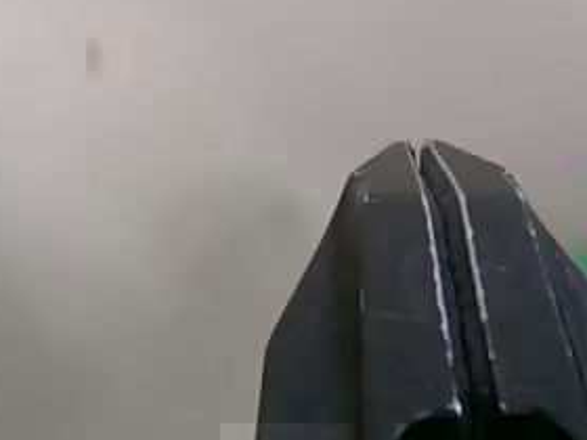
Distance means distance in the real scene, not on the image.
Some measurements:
Query: How distant is the point at (445, 187) from the point at (281, 369)? Roughly is fine.
Result: 24mm
Query: quick q: the point at (445, 187) under 110mm from the cam?
A) No B) Yes
Result: B
Query: How far is it from the point at (546, 262) over to the point at (323, 384)? Roughly is fine.
Result: 22mm
Query: At what distance from the camera does the point at (416, 250) appear?
A) 119mm B) 24mm C) 40mm D) 69mm
Result: D
